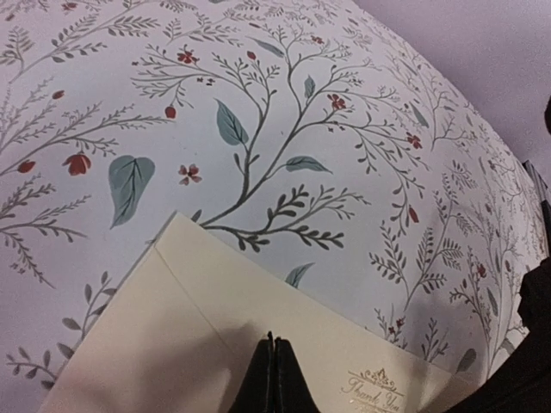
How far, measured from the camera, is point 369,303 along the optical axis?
0.126 meters

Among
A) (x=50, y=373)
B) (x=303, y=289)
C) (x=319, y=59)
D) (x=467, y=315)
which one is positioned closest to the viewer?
(x=50, y=373)

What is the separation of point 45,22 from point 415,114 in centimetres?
31.2

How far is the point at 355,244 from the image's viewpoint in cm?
14.0

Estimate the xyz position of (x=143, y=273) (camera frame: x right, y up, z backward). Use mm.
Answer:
(-46, -25, -96)

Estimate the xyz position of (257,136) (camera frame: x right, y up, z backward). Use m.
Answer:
(-0.008, 0.034, -0.149)

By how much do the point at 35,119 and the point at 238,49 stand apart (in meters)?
0.137

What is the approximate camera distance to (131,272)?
94 millimetres

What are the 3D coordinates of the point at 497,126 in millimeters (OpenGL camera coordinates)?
(394, 134, -400)

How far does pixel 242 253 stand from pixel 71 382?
0.081m

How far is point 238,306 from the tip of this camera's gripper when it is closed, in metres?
0.021

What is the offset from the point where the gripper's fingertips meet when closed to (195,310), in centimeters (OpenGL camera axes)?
(-2.8, 1.4, -0.3)

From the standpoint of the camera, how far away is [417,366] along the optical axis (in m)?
0.118

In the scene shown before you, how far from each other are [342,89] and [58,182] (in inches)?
7.67

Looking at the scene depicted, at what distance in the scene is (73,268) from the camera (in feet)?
0.281

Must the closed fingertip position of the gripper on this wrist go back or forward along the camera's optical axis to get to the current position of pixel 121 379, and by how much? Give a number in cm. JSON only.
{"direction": "back", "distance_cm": 1.9}

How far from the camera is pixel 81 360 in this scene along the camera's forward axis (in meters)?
0.072

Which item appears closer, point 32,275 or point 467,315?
point 32,275

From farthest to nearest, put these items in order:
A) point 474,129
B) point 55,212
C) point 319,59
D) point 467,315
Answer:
point 474,129, point 319,59, point 467,315, point 55,212

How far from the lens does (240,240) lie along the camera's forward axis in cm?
11.7

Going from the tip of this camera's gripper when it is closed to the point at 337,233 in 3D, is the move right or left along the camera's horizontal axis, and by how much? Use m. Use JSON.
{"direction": "right", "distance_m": 0.031}

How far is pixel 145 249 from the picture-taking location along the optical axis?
0.329 ft

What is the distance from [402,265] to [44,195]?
17.3 cm

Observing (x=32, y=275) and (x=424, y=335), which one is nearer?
(x=32, y=275)

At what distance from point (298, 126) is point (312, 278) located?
0.288 feet

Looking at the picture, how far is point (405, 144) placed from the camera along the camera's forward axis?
0.207m

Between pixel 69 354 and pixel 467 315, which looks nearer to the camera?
pixel 69 354
